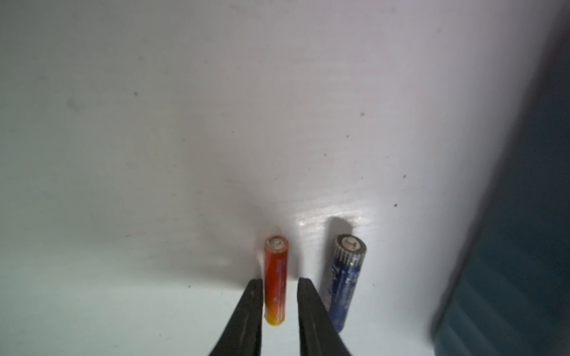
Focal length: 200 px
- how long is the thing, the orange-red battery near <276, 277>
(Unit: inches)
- around 1.7 inches
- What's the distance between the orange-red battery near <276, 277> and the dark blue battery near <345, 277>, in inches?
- roughly 1.2 inches
